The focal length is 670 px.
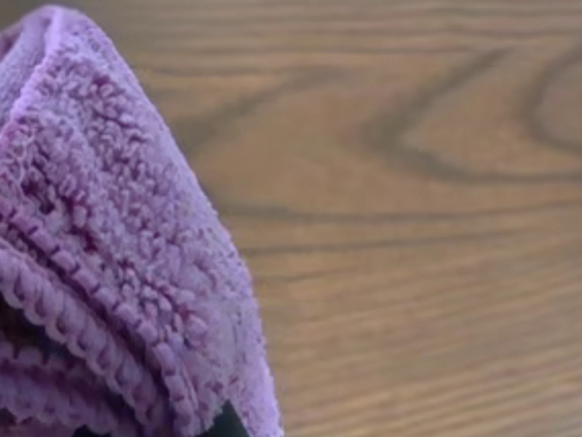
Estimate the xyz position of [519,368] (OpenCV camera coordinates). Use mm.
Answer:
(106, 71, 352)

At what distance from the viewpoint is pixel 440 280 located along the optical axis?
343 mm

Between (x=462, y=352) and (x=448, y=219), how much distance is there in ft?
0.21

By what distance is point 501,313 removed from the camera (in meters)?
0.35

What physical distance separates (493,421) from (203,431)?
293 mm

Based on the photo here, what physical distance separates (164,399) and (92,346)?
0.033 ft

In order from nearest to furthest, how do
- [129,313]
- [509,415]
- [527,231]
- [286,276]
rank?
[129,313] → [286,276] → [509,415] → [527,231]

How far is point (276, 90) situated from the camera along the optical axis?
0.33m

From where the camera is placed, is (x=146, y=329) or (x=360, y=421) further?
(x=360, y=421)

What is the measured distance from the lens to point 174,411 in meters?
0.07

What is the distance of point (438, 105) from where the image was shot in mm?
362

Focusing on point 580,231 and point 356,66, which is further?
point 580,231

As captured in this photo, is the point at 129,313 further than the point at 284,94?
No

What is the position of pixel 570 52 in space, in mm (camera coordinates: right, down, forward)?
(154, -95, 407)

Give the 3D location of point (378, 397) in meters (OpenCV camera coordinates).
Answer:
(0.037, 0.080, 0.319)

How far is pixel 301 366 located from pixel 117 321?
0.778 feet

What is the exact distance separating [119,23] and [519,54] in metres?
0.22

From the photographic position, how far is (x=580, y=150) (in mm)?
395

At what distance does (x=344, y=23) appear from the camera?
348 mm

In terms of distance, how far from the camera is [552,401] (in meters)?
0.36

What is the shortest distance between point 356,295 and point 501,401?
8.7 centimetres

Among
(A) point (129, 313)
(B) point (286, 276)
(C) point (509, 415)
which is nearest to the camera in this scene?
(A) point (129, 313)

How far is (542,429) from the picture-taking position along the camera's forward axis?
351 millimetres
